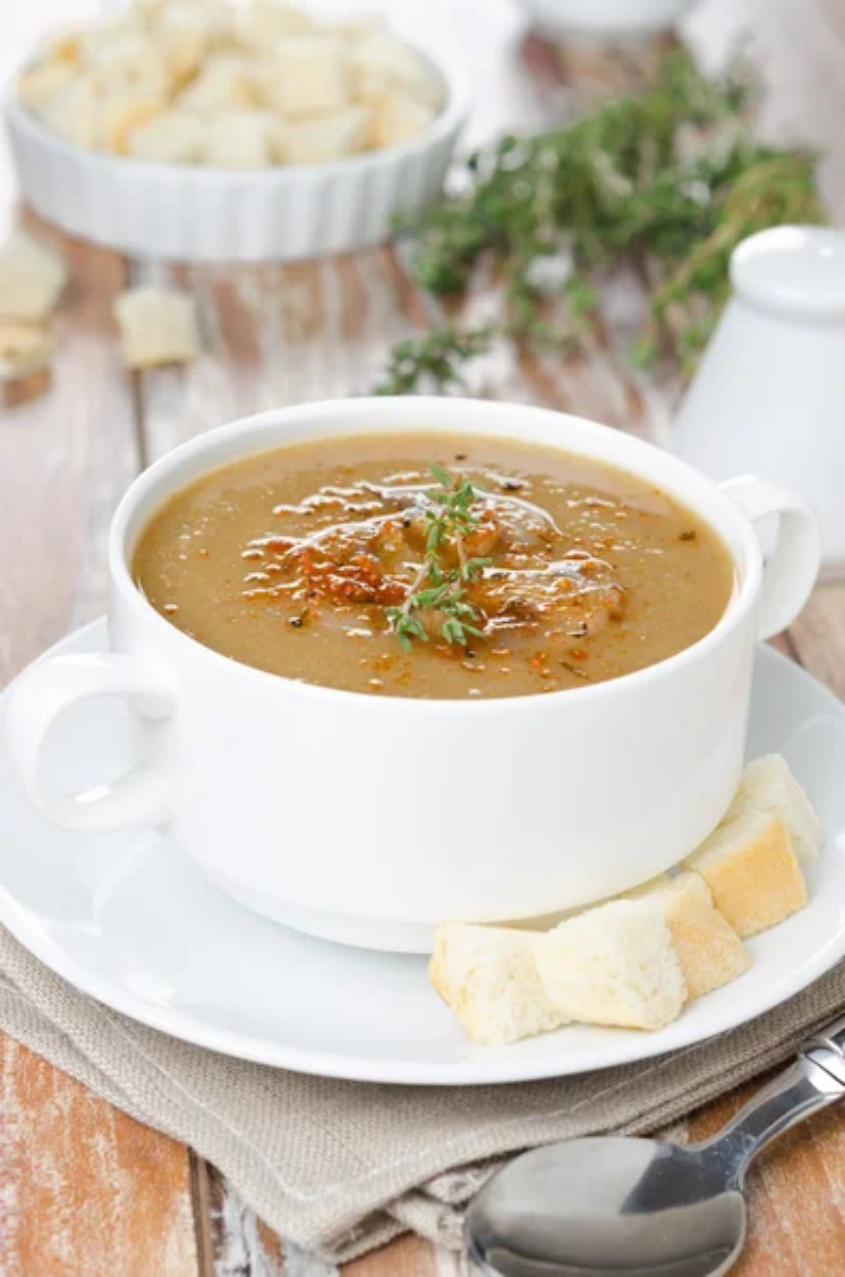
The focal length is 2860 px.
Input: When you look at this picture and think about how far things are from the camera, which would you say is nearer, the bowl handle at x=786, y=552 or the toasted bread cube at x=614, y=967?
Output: the toasted bread cube
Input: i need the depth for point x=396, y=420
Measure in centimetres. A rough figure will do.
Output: About 53 centimetres from the camera.
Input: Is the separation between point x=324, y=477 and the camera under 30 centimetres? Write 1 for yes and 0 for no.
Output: 0
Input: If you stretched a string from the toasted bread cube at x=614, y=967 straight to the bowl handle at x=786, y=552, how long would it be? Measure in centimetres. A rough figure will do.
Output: Straight line: 11 centimetres.
